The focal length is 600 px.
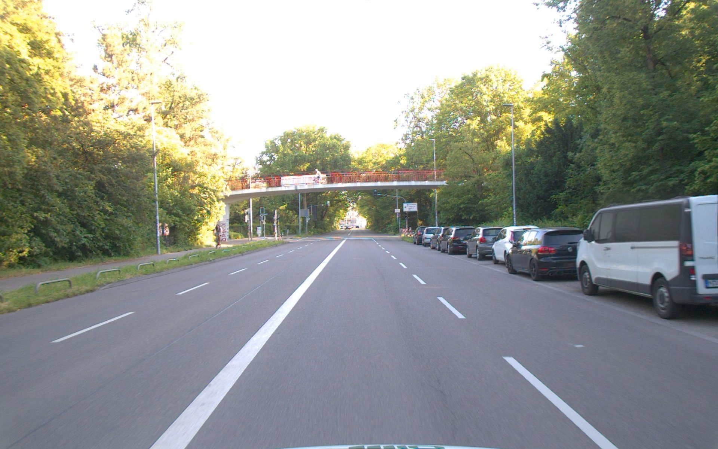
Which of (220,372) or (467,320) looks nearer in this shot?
(220,372)

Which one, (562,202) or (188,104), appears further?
(188,104)

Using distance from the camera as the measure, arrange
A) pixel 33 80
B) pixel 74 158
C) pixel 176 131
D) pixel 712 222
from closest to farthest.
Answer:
pixel 712 222 → pixel 33 80 → pixel 74 158 → pixel 176 131

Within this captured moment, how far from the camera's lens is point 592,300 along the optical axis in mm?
12610

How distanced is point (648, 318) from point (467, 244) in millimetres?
19773

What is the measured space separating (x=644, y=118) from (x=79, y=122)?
65.1 ft

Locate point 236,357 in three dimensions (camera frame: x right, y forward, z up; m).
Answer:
(-1.49, 7.00, -1.51)

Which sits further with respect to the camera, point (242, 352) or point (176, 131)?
point (176, 131)

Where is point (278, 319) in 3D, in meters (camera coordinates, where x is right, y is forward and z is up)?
(-1.41, 9.80, -1.53)

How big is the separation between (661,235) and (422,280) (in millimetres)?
7824

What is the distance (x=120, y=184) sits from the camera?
1123 inches

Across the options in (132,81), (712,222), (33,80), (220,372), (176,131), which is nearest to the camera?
(220,372)

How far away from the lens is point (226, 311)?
1098 cm

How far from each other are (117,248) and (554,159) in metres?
23.7

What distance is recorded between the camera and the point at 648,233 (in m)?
10.8

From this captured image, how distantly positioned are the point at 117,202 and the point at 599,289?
82.1 ft

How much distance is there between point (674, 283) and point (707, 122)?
39.6ft

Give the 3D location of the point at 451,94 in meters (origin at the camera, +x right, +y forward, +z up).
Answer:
(11.05, 76.50, 15.22)

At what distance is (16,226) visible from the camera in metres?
21.1

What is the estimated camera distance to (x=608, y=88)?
71.9ft

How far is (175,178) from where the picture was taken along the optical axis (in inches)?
1817

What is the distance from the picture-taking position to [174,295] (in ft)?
47.7

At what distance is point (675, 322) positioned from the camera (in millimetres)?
9859
